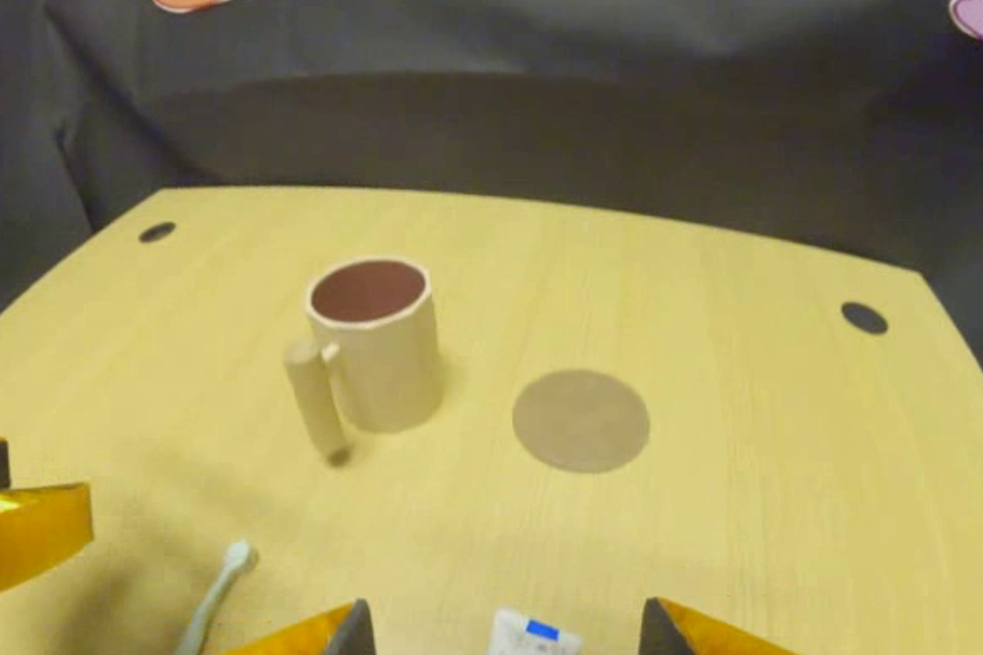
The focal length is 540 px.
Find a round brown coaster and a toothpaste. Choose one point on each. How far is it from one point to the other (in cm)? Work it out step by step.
Round brown coaster: pixel (575, 412), depth: about 35.9 cm
Toothpaste: pixel (531, 650), depth: about 22.4 cm
Difference across the image: about 12.4 cm
Depth difference = 35.9 - 22.4 = 13.5 cm
Distance = sqrt(difference across the image^2 + depth difference^2) = sqrt(12.4^2 + 13.5^2) = 18.3 cm
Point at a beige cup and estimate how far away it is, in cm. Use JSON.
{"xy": [367, 374], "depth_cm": 30.3}
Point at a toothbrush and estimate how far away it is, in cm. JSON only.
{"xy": [240, 558], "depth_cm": 25.3}
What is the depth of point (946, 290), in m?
0.519
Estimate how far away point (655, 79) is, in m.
0.435
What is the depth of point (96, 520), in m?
0.265
